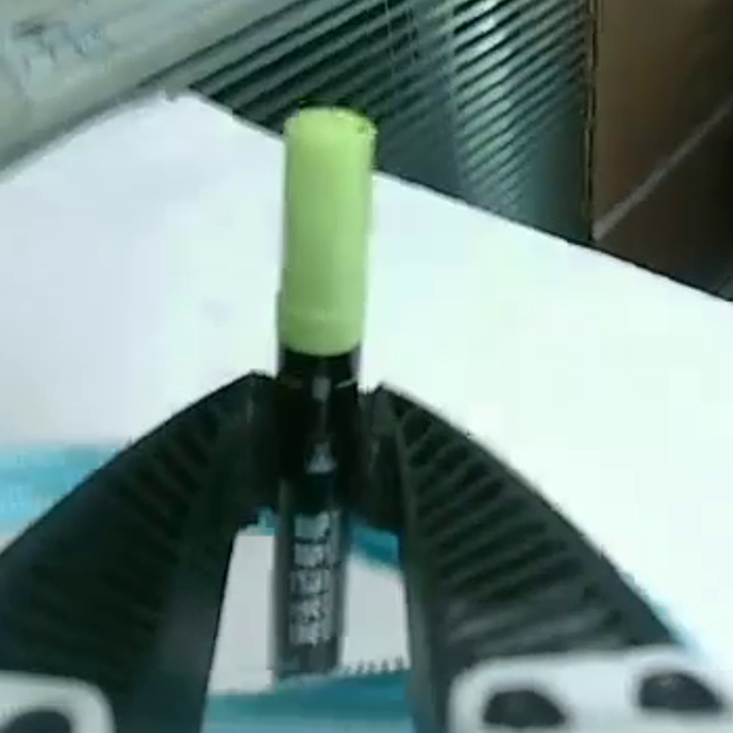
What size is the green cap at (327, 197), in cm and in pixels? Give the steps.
Actual size ≈ 3.3 cm
Endpoints: (321, 355), (331, 110)
Size in the image = sqrt((331 - 321)^2 + (355 - 110)^2) = 245 px
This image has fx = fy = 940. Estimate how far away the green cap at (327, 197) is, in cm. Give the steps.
Depth = focal length * actual size / size in the image = 940 * 3.3 / 245 = 12.7 cm
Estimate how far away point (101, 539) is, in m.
0.100
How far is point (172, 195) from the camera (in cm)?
53.8
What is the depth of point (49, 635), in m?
0.087
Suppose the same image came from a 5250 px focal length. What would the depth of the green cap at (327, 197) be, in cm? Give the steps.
Depth = focal length * actual size / size in the image = 5250 * 3.3 / 245 = 70.7 cm
